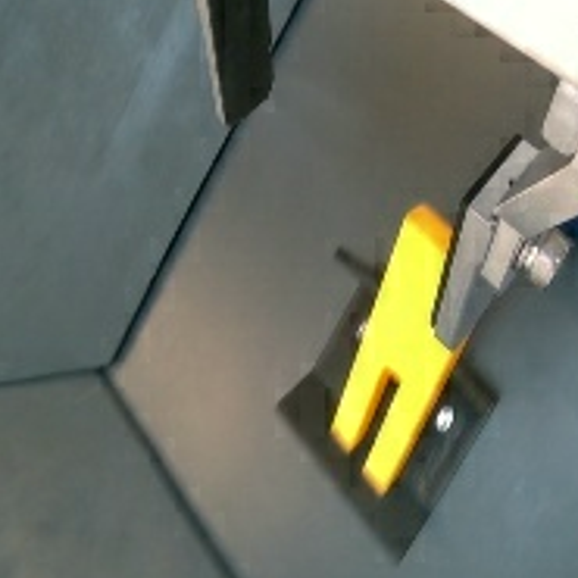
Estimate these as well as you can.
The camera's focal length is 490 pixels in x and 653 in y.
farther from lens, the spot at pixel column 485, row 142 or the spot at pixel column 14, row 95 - The spot at pixel column 14, row 95.
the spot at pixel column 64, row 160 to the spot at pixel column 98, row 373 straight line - 6.3 inches.
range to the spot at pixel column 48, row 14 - 15.8 inches.
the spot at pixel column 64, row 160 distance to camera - 17.0 inches.
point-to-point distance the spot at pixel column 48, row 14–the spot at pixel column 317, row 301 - 11.0 inches.
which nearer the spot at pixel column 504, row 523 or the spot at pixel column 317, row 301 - The spot at pixel column 504, row 523.
